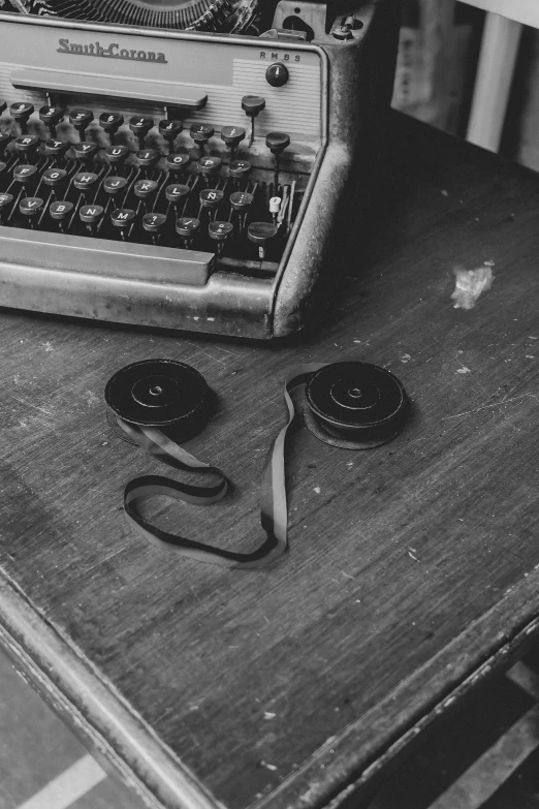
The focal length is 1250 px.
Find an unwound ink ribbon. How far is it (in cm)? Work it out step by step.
Position in the image: (216, 491)
Endpoints: (127, 516), (284, 470)
Apparent span = √((284 - 127)² + (516 - 470)²) = 164 px
Physical span ≈ 8.3 cm
Depth = focal length × physical span / apparent span = 1250 × 8.3 / 164 = 63.3 cm
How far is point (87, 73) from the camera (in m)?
0.796
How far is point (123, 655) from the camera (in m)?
0.573
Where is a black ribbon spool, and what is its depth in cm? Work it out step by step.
Position in the image: (158, 398)
Endpoints: (104, 392), (208, 404)
Apparent span = √((208 - 104)² + (404 - 392)²) = 105 px
Physical span ≈ 5.6 cm
Depth = focal length × physical span / apparent span = 1250 × 5.6 / 105 = 66.7 cm
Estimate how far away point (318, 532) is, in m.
0.624
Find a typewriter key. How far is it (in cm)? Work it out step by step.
Position in the image: (252, 110)
Endpoints: (251, 145), (253, 95)
Apparent span = √((253 - 251)² + (145 - 95)²) = 50 px
Physical span ≈ 3.0 cm
Depth = focal length × physical span / apparent span = 1250 × 3.0 / 50 = 75.0 cm
